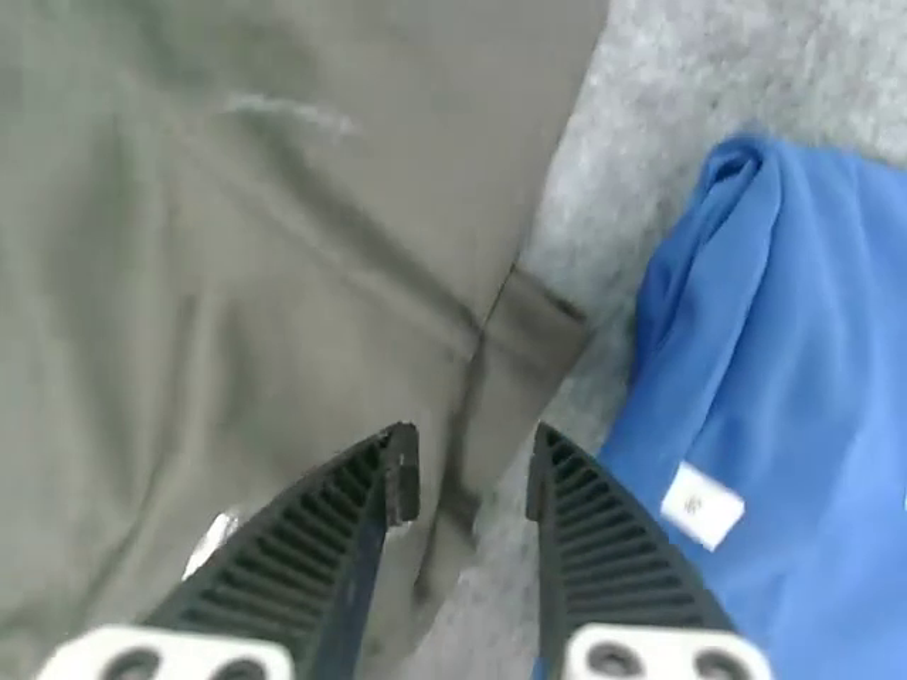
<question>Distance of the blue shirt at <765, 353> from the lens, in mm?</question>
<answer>Approximately 151 mm.</answer>
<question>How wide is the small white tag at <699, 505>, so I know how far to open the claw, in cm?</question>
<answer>Somewhere near 1.9 cm.</answer>
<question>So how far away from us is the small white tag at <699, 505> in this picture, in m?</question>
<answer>It's 0.160 m away.</answer>
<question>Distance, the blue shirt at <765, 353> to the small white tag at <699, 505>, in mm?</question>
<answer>I'd say 41 mm.</answer>
